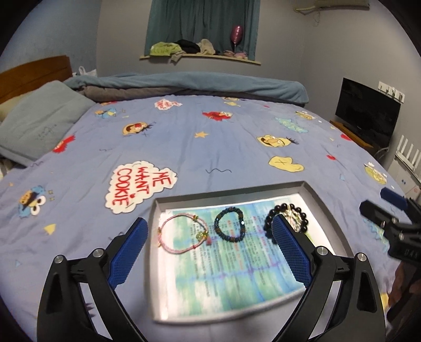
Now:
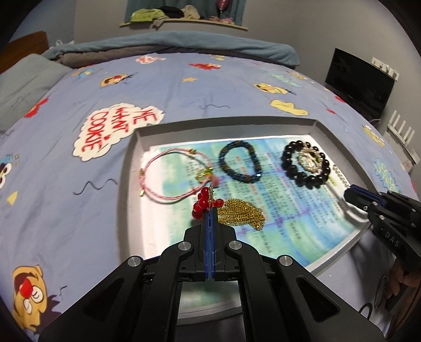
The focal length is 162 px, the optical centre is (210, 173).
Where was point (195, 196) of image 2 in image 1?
[194, 250]
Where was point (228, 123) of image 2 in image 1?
[224, 194]
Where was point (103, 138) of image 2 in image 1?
[129, 196]
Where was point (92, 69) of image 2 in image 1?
[114, 109]
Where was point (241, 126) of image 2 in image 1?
[234, 195]
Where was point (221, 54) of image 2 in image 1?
[234, 96]
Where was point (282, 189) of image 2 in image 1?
[259, 247]
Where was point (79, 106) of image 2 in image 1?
[105, 155]
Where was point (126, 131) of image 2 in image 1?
[147, 192]
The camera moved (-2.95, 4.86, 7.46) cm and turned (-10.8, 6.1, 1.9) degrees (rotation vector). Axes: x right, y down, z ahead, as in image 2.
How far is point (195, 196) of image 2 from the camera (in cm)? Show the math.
In image 1: (194, 250)
Lens distortion: too large to triangulate
Depth by eye ≈ 15.7 cm
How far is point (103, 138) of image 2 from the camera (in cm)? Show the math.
In image 1: (129, 196)
Lens distortion: too large to triangulate
Depth by eye ≈ 19.7 cm
